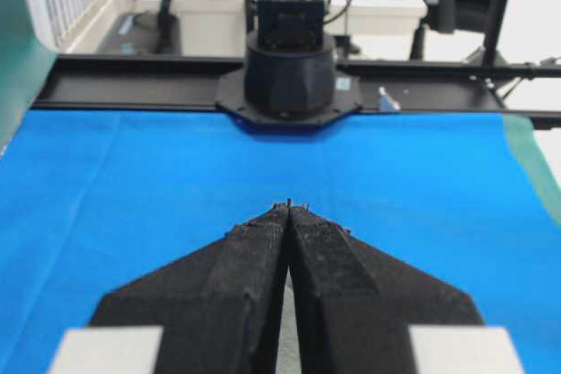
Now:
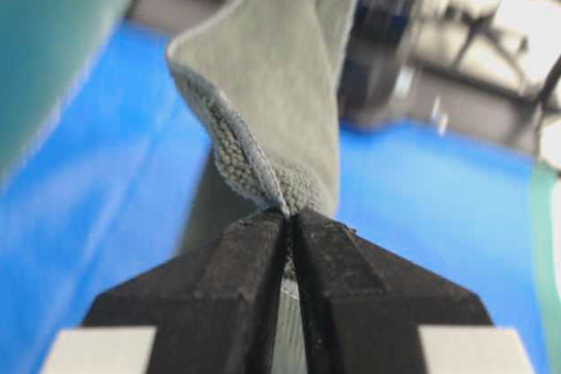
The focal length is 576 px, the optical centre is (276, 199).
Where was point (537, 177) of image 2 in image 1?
[510, 126]
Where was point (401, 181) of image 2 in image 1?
[370, 160]
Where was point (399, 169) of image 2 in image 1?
[365, 151]
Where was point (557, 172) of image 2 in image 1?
[530, 118]
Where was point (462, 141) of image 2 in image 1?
[421, 115]
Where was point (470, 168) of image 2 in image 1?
[438, 135]
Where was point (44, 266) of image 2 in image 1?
out of view
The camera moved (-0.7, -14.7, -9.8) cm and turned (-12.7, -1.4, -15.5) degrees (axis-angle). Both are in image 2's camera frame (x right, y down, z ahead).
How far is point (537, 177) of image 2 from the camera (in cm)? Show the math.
Same point in image 1: (510, 126)
Lens distortion: small
Without the rotation = (510, 126) rotated by (12.7, 1.4, 15.5) degrees = (566, 63)
Shift in y = 63 - 177 = -114 px
Pixels from centre = 63 - 199 = -136 px
Depth = (focal length * move down - pixels from centre * move ahead) / shift = (576 * (-14.7) - (-136) * (-9.8)) / (-114) = (-8467.2 - 1332.8) / (-114) = -9800 / (-114) = 86.0 cm
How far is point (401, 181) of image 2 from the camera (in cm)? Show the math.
Same point in image 1: (370, 160)
Lens distortion: small
Without the rotation = (370, 160) rotated by (12.7, 1.4, 15.5) degrees = (413, 59)
Shift in y = 59 - 181 = -122 px
Pixels from centre = 59 - 199 = -140 px
Depth = (focal length * move down - pixels from centre * move ahead) / shift = (576 * (-14.7) - (-140) * (-9.8)) / (-122) = (-8467.2 - 1372) / (-122) = -9839.2 / (-122) = 80.6 cm
